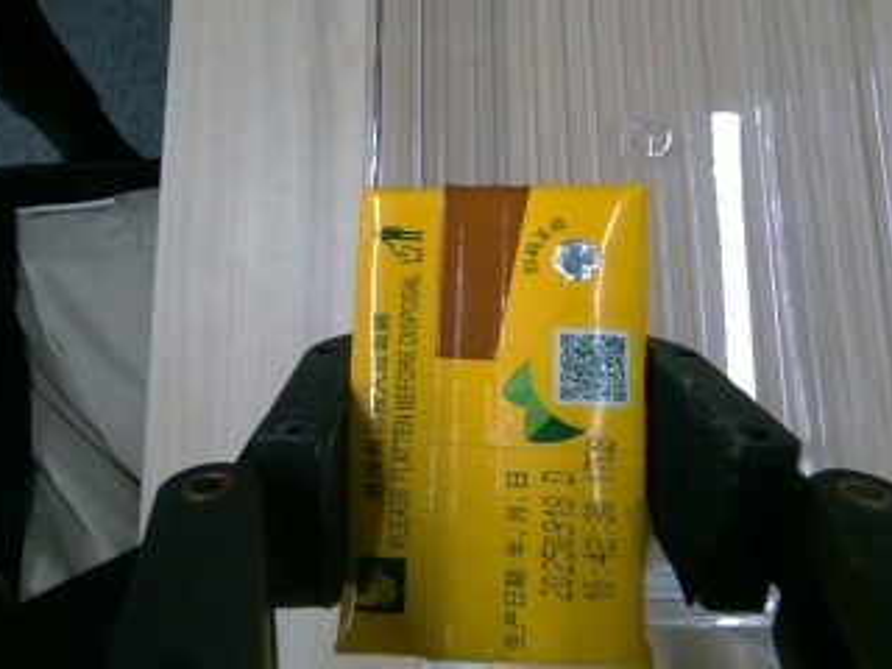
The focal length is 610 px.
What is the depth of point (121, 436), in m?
0.29
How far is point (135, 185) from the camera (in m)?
0.41
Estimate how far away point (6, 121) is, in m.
0.96
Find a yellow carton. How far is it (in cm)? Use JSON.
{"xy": [503, 419], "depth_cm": 6.7}
